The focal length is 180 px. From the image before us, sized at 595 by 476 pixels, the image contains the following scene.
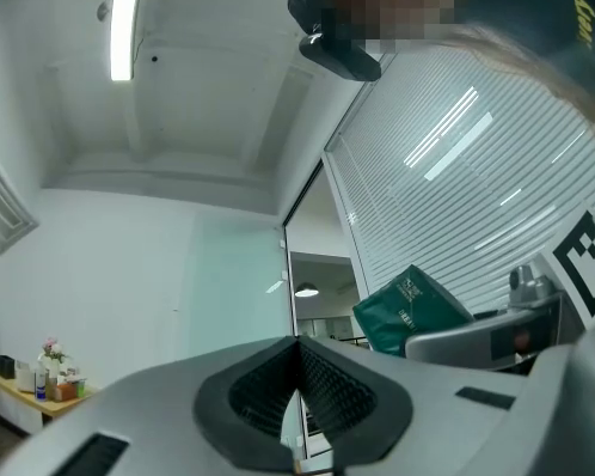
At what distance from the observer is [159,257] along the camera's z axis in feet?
4.466

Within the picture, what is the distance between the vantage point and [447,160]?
49.7cm

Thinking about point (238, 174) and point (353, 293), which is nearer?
point (238, 174)

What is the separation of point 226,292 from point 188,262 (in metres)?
0.436

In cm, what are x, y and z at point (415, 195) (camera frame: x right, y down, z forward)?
(44.7, -16.8, 61.3)

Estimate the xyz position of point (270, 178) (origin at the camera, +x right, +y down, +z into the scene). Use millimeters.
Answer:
(-386, -857, 2541)

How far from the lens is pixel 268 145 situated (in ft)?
7.714

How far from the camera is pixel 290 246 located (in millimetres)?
2072

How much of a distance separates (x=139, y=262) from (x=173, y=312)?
556 millimetres

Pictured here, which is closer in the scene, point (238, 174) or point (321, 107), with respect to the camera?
point (321, 107)

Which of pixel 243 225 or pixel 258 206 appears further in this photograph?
pixel 258 206

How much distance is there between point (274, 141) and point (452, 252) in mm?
2434

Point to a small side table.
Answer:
(49, 404)

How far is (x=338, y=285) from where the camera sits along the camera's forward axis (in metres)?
4.491

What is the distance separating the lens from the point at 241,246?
169.9 cm

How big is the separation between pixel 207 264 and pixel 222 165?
1.504m

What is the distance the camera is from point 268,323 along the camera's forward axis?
4.730ft

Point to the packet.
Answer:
(410,307)

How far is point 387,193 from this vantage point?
0.741 metres
